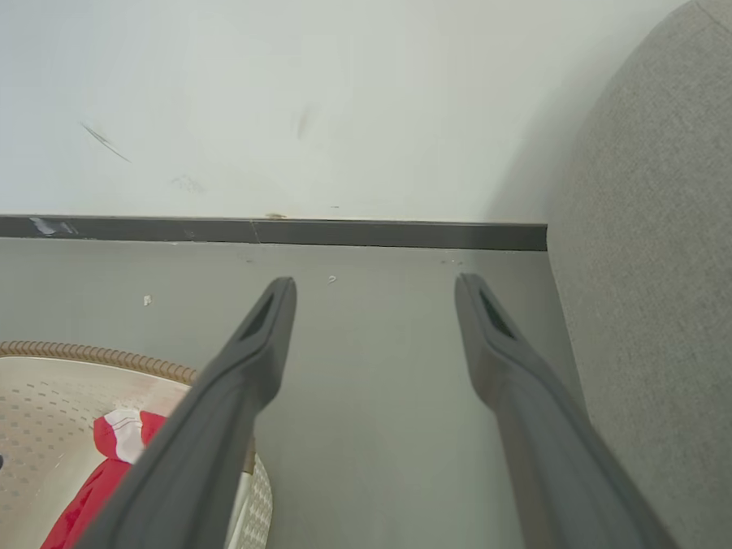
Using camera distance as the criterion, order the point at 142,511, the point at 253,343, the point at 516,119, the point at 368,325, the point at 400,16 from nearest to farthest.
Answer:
1. the point at 142,511
2. the point at 253,343
3. the point at 400,16
4. the point at 516,119
5. the point at 368,325

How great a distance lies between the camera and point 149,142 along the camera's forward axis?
460 millimetres

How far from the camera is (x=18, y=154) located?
495mm

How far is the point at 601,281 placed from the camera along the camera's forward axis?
26.2 cm

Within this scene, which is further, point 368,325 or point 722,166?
point 368,325

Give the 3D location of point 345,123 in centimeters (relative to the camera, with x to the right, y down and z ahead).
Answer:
(-2.1, -15.3, 41.2)

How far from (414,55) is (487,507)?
394mm

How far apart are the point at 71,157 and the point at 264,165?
0.254 m

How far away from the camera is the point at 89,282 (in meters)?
0.547

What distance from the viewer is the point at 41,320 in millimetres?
510

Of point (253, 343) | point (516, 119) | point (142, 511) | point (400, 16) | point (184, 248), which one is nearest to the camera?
point (142, 511)

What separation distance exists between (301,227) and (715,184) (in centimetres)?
43.2

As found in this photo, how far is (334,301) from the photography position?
0.498 m

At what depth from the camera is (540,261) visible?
0.512 metres

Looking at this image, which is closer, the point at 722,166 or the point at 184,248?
the point at 722,166

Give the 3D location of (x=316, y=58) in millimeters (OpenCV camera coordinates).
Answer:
(-45, -195, 364)

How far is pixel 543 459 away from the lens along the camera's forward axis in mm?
63

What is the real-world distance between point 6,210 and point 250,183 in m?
0.417

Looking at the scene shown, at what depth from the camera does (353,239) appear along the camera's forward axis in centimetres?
53.9

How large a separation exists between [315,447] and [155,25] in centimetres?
41.9

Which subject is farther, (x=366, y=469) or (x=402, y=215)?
(x=402, y=215)

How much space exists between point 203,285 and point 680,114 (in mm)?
503

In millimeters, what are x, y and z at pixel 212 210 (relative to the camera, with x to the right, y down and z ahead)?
(-205, -85, 536)
